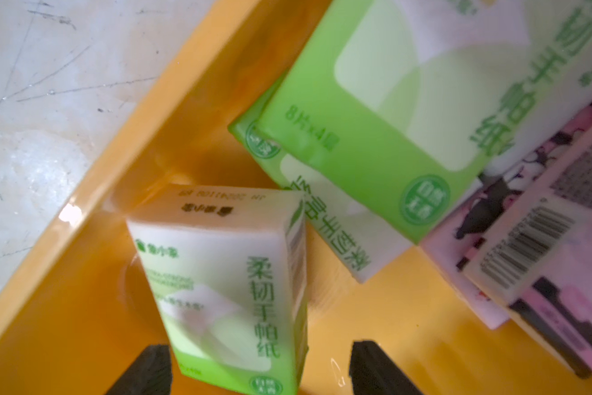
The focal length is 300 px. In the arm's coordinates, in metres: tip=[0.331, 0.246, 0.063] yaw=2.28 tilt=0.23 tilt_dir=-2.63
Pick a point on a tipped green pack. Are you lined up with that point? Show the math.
Tipped green pack: at (233, 299)
Where the gripper would land: (256, 355)
Gap right in the image: about -0.008 m
Gap up in the image: about 0.021 m
Image right, in the arm's axes = (cos(yaw), sin(yaw)) = (cos(2.28), sin(2.28)) = (-0.651, 0.759)
Image up, in the arm's axes = (-sin(yaw), cos(yaw)) = (-0.759, -0.651)
Move = gap right * image right + gap up * image up = -0.008 * (-0.651, 0.759) + 0.021 * (-0.759, -0.651) = (-0.011, -0.020) m
New position = tip + move = (0.331, 0.246) + (-0.011, -0.020) = (0.320, 0.226) m
Length of the move = sqrt((-0.011)^2 + (-0.020)^2) = 0.023 m
Lined up (within 0.02 m)? 0.023 >= 0.02, so no
